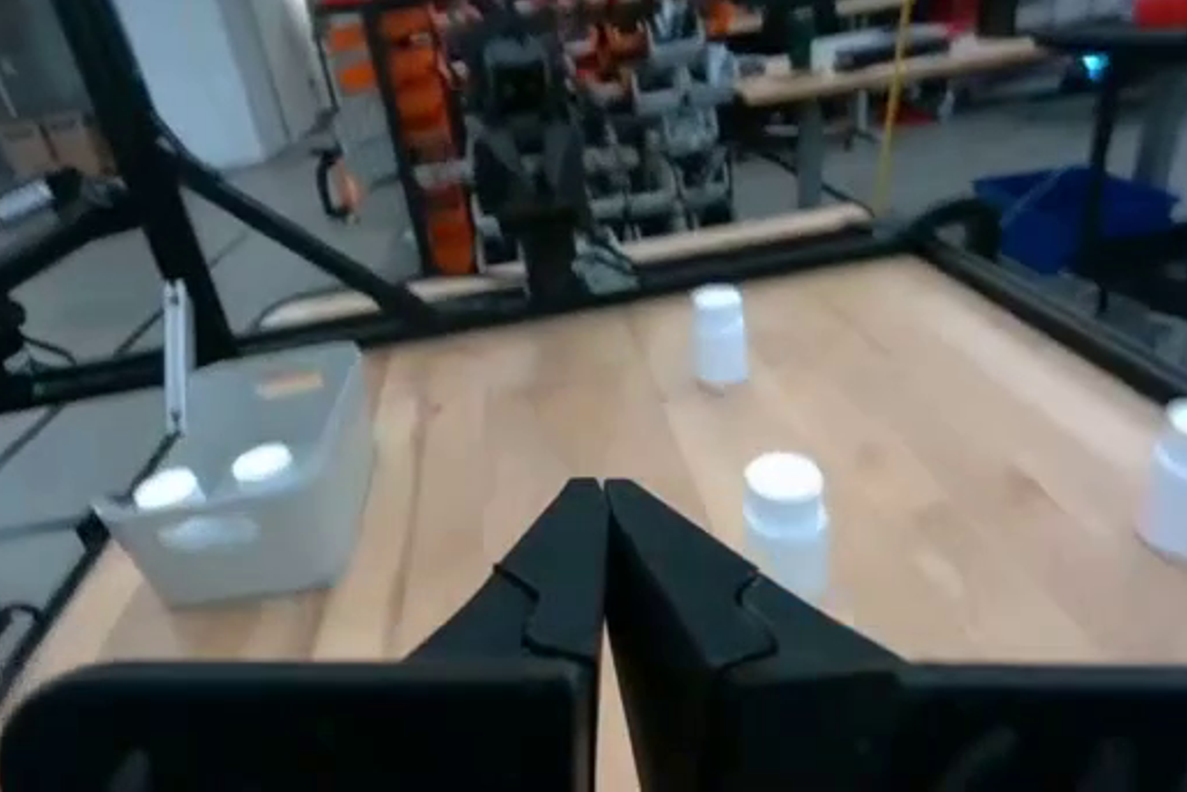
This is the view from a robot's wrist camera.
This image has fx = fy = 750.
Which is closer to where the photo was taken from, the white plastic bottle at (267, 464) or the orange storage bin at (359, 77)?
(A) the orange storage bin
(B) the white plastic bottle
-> B
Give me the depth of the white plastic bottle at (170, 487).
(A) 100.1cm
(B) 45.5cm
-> B
